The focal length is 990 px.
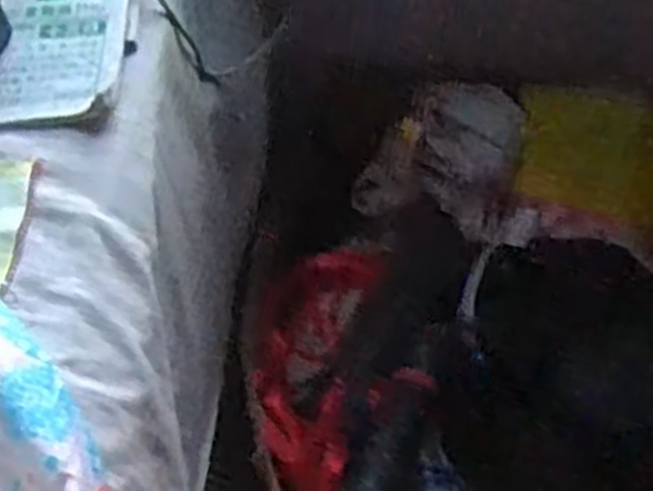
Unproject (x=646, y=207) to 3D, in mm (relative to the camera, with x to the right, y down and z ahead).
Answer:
(261, -31, 815)

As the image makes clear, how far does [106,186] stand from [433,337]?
398 millimetres

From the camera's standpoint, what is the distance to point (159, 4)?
0.612 m

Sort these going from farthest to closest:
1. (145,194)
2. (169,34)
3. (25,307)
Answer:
(169,34)
(145,194)
(25,307)

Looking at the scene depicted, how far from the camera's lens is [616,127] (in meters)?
0.831

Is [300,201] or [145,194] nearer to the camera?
[145,194]

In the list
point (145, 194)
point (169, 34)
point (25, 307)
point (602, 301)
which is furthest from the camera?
point (602, 301)

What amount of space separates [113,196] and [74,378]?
4.28 inches

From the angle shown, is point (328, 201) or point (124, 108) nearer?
point (124, 108)

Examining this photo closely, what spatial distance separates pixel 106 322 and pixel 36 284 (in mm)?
40

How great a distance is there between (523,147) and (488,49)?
0.089 meters

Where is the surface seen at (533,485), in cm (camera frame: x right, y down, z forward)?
(16.6, 19.2, 78.9)

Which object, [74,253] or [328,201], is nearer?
[74,253]

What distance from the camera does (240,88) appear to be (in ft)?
2.691

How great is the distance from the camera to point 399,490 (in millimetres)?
758

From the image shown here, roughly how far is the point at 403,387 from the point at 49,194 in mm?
408

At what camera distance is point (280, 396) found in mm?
845

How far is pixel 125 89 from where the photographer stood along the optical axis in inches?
22.06

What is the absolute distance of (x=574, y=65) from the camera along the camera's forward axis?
2.764 ft

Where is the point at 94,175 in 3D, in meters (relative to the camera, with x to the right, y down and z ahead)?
(-0.126, -0.038, 0.537)

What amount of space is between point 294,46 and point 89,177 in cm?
36.1

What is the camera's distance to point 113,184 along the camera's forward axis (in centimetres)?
53.5

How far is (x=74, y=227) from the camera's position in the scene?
0.513 meters
